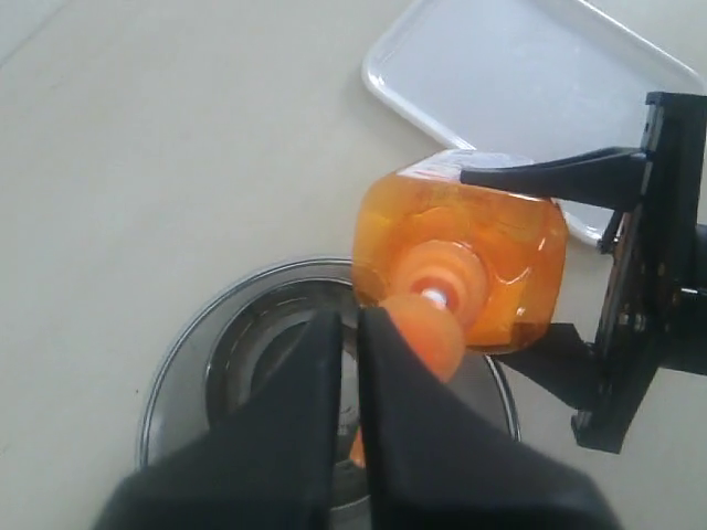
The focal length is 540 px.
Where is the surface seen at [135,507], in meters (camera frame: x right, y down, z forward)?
(-0.020, 0.025, 0.051)

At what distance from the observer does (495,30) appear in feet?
1.642

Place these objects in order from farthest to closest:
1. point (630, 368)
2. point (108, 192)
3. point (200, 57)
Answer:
point (200, 57)
point (108, 192)
point (630, 368)

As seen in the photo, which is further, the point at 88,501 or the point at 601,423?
the point at 88,501

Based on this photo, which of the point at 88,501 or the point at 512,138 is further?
the point at 512,138

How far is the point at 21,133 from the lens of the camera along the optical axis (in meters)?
0.451

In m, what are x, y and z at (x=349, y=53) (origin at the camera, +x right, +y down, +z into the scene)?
(-0.001, -0.167, 0.486)

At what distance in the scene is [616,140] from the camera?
1.540 feet

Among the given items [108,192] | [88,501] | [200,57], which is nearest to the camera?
[88,501]

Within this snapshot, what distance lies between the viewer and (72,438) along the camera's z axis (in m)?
0.378

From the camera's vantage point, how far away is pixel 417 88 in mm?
477

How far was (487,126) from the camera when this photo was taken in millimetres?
469

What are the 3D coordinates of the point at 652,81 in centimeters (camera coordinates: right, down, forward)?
(26.7, -14.1, 48.8)

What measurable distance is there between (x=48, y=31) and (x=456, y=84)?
0.363 m

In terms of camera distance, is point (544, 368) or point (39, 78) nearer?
point (544, 368)

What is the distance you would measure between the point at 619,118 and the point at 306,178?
276 mm

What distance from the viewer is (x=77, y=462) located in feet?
1.223

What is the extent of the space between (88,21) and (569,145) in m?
0.435

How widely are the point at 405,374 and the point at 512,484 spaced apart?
3.5 cm

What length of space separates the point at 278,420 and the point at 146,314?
36.0cm

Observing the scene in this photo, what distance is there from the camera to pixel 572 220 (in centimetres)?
44.2

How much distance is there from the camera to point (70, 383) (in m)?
0.389

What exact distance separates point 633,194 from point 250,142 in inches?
11.76
